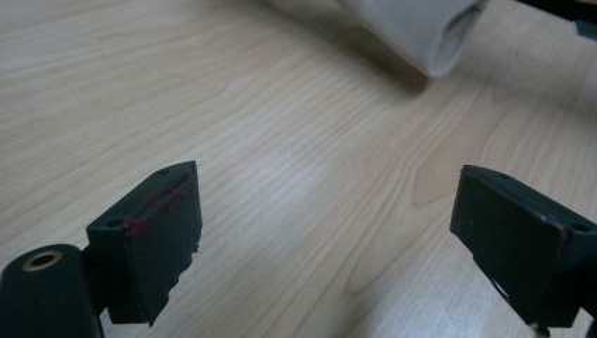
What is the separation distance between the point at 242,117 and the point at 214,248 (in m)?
0.081

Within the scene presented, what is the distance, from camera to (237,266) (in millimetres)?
120

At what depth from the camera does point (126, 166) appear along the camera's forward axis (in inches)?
5.66

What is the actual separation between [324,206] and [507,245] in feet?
0.265

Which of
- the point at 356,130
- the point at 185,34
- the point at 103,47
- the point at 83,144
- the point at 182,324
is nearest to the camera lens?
the point at 182,324

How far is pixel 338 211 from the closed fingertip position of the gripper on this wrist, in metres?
0.034

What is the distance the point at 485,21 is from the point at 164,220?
0.367 meters

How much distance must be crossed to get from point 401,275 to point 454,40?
153 mm

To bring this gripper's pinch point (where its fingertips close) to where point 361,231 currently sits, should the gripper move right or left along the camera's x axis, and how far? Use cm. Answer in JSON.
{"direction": "right", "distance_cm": 1.9}

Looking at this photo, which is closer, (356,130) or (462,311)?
(462,311)

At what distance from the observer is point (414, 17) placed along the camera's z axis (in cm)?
18.4

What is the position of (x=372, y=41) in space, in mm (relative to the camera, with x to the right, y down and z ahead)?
(62, -107, 255)

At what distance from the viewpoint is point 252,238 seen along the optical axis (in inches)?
5.09

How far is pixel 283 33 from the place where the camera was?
245mm

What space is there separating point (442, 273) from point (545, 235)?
0.243 ft

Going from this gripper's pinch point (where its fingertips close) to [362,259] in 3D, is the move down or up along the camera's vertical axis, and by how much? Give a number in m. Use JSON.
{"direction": "down", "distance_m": 0.031}

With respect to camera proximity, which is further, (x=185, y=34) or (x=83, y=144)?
(x=185, y=34)

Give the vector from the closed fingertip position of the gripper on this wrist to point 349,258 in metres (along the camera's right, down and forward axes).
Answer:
(0.012, 0.030, 0.015)

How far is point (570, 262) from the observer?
60 millimetres

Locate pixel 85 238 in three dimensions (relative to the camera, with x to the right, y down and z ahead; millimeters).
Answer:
(-84, 27, 120)

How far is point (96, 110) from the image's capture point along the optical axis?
16.5 centimetres

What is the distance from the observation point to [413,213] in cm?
14.8

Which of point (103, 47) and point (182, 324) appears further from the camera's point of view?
point (103, 47)

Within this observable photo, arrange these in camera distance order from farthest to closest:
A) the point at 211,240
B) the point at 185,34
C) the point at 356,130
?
the point at 185,34 → the point at 356,130 → the point at 211,240

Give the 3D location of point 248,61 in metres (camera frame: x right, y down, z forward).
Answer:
(-0.035, -0.076, 0.214)

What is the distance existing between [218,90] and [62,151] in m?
0.087

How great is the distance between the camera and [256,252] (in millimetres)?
125
